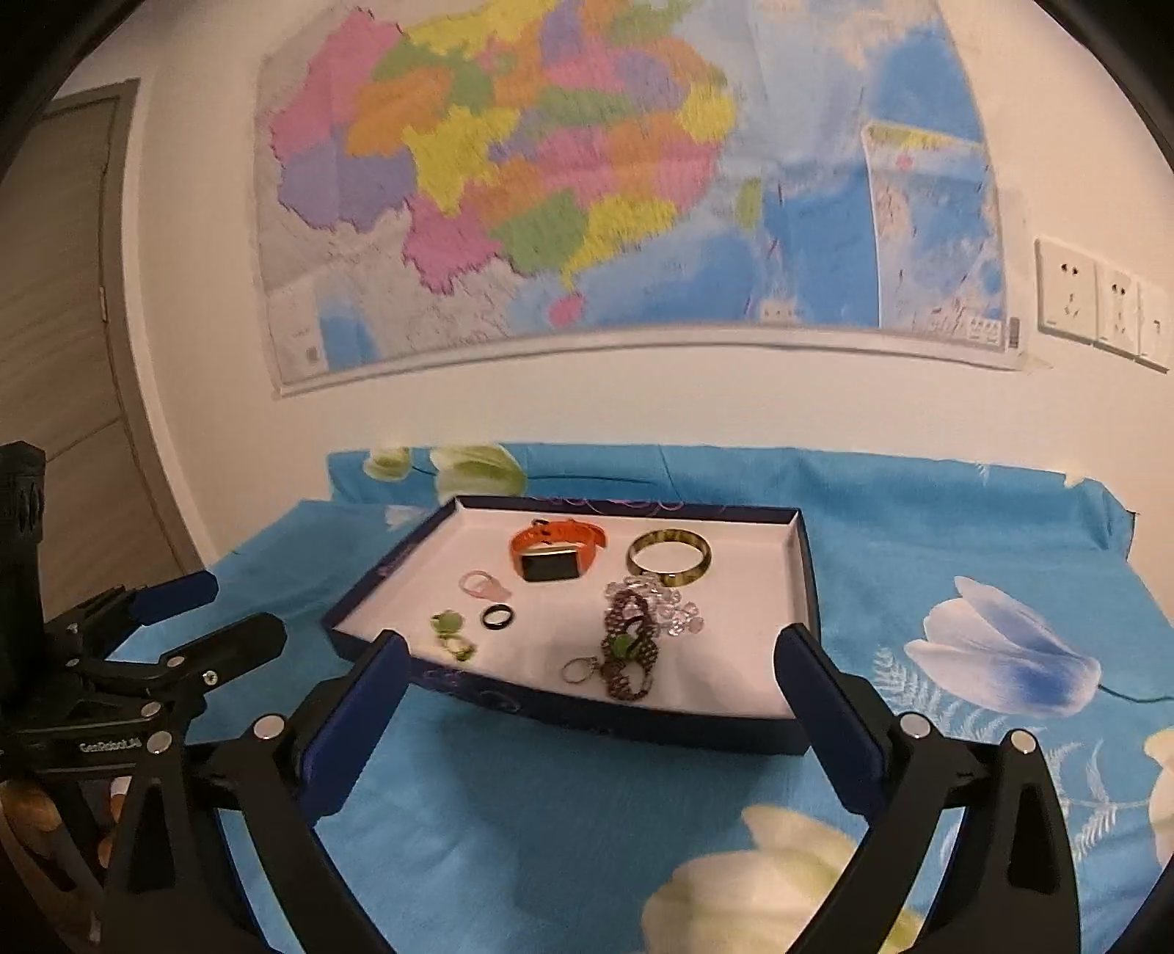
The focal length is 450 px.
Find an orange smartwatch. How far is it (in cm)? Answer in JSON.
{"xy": [548, 551], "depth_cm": 31.2}
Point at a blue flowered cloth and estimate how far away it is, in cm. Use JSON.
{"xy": [947, 641], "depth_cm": 20.3}
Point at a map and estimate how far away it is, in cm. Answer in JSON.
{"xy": [475, 177], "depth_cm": 34.1}
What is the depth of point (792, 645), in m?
0.10
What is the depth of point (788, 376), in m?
0.35
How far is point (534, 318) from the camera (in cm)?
40.0
